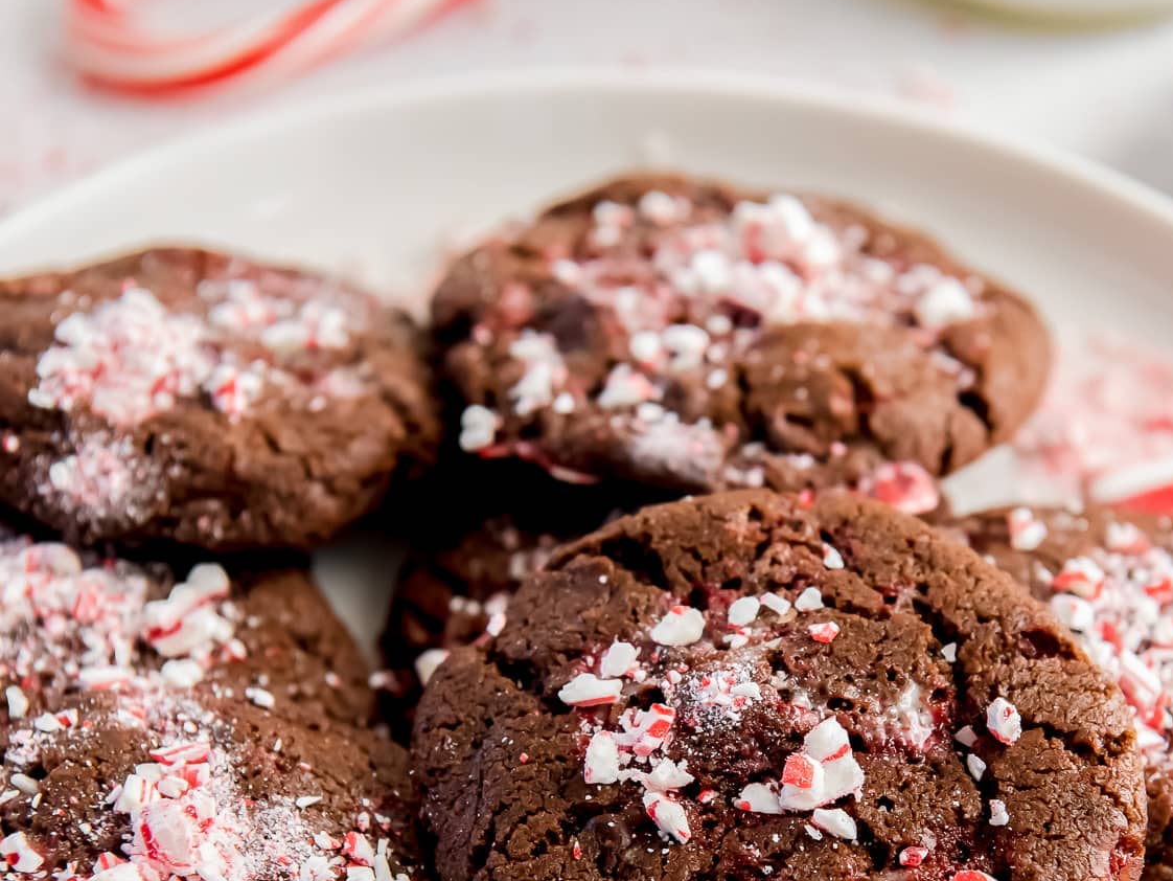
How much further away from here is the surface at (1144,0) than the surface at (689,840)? 5.5 inches
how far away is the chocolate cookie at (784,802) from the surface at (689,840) 0.4 inches
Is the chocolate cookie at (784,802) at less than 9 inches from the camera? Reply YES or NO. NO
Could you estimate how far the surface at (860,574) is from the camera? 12.8 inches
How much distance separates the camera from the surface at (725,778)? 12.2 inches
